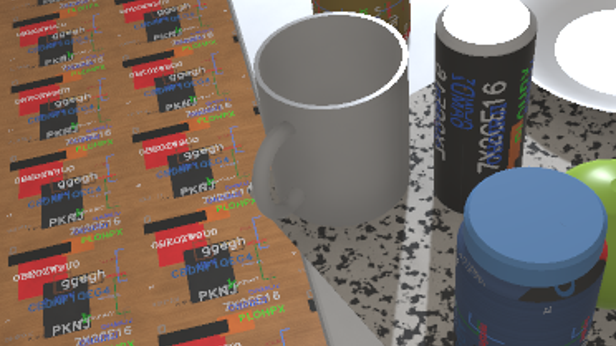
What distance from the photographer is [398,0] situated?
0.644 metres

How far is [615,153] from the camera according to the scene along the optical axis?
581mm

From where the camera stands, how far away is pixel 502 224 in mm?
364

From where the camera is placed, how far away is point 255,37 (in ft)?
2.330

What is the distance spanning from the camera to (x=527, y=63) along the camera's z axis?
1.559 feet

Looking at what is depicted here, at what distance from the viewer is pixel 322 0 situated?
645 millimetres
